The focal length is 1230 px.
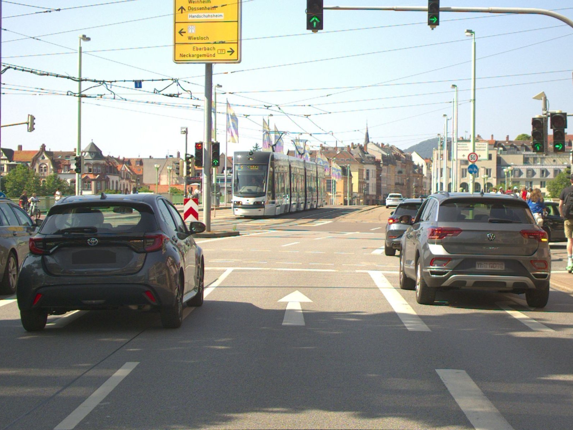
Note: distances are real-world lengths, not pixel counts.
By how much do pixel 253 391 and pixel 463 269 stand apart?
6.99 meters

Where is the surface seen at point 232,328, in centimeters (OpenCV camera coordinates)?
(-60, 124, 1358)

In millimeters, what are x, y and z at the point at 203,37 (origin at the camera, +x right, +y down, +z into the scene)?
(-2815, -5963, 41605)

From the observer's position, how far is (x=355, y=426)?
7962 mm

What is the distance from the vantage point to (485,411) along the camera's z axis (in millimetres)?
8613

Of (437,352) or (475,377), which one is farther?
(437,352)

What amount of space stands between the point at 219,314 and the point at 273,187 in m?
50.6

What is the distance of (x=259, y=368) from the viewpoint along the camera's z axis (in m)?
10.6

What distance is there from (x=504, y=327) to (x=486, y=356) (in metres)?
2.68

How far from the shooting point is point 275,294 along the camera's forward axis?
17788mm

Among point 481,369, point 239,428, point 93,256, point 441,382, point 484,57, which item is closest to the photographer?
point 239,428

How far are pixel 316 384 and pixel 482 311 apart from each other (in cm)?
672

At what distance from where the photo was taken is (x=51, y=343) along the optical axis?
40.7 ft

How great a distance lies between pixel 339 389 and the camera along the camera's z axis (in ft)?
31.2

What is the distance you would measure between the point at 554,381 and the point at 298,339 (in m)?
3.21

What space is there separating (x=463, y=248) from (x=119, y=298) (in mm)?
5275

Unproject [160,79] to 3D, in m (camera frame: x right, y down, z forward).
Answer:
(-4.64, -4.96, 45.22)

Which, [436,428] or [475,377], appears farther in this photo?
[475,377]

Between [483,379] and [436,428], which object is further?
[483,379]

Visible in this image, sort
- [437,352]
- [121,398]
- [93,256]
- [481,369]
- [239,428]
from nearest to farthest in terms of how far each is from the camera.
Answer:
[239,428] < [121,398] < [481,369] < [437,352] < [93,256]

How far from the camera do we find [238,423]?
8136mm

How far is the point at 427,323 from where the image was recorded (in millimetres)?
14300

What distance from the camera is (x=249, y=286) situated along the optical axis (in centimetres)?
1920
